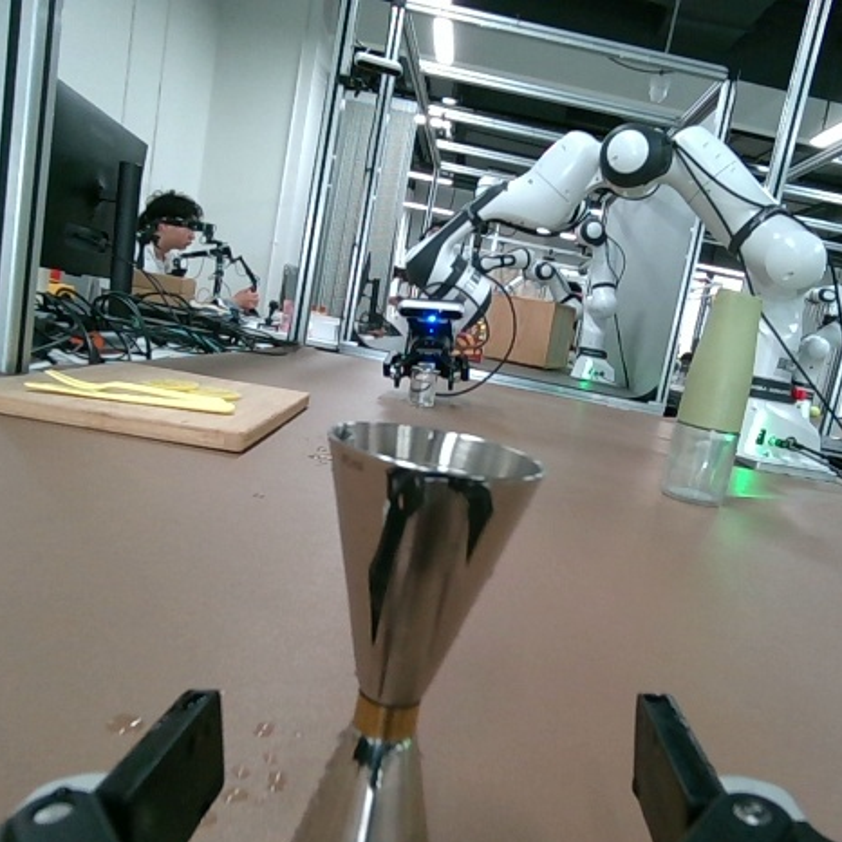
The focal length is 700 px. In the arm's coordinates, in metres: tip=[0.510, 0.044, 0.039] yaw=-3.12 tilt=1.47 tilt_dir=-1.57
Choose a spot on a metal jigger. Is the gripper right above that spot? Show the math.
Metal jigger: at (430, 501)
Where the gripper would land: (431, 705)
Gap right in the picture ≈ -0.007 m
Gap up in the picture ≈ -0.019 m (as if seen from straight overhead; perspective puts the point's pixel above the landing spot)
Picture right, in the arm's axes = (cos(yaw), sin(yaw)) = (cos(-3.12), sin(-3.12)) = (-1.000, -0.022)
Picture up, in the arm's axes = (-sin(yaw), cos(yaw)) = (0.022, -1.000)
Move = gap right × picture right + gap up × picture up = -0.007 × (-1.000, -0.022) + (-0.019) × (0.022, -1.000) = (0.007, 0.019) m
Goal = tip + move = (0.510, 0.044) + (0.007, 0.019) = (0.517, 0.063) m
Length of the move = √(0.007² + 0.019²) = 0.02025 m
Lined up (within 0.02 m)? 0.02025 ≥ 0.02, so no
